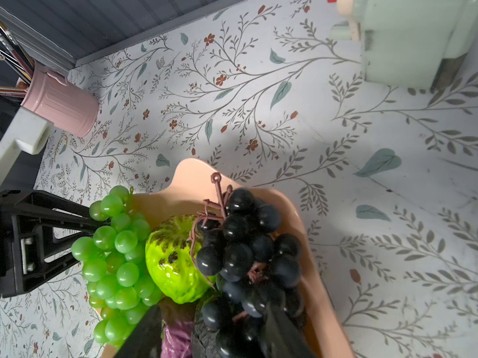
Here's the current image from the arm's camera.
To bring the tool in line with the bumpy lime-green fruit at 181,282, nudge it left.
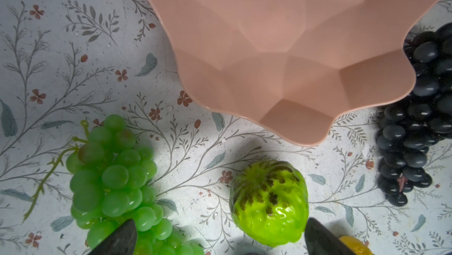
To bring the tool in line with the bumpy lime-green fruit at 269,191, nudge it right.
